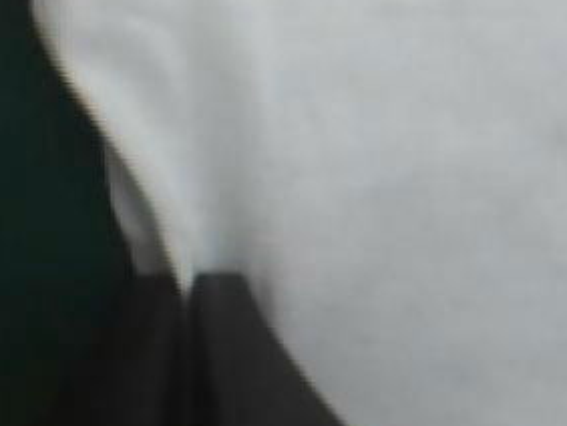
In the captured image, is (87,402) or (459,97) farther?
(459,97)

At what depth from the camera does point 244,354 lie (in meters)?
0.097

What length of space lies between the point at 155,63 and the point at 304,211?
2.6 cm

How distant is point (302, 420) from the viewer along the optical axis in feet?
0.286

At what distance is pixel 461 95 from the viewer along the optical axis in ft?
0.402

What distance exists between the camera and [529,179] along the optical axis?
12.7 cm

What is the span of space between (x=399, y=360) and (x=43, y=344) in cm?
4.4

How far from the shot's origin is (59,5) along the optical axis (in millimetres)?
108

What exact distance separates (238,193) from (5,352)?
0.034m

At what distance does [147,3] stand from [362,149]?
3.2 centimetres

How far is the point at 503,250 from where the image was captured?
12.9 centimetres

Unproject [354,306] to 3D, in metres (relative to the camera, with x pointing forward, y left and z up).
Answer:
(0.127, -0.009, -0.011)

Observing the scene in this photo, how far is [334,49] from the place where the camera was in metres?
0.117

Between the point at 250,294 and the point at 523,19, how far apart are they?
0.047 m

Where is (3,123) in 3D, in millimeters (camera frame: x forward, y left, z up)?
(113, 33, 10)

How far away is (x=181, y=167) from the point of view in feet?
0.385

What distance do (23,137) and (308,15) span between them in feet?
0.120

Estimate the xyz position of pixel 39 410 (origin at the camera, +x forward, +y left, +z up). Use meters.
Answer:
(0.123, 0.030, -0.024)

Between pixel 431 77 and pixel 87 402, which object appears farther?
pixel 431 77

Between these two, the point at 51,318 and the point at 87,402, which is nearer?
the point at 87,402

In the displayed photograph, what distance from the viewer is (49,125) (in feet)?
0.375
